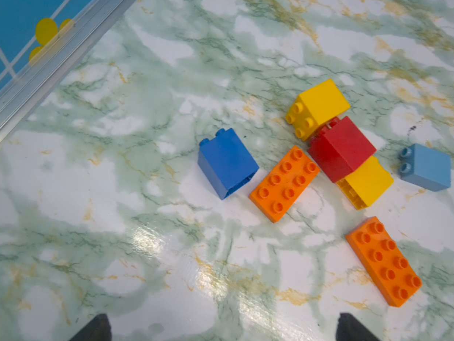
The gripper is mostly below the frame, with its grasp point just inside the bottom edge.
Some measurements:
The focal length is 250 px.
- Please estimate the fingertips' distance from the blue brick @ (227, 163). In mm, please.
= 118
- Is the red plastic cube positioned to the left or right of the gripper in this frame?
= right
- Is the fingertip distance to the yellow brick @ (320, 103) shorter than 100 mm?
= No.
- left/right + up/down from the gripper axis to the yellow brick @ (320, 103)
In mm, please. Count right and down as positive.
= (91, -51)
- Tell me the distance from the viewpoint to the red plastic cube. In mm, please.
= 209
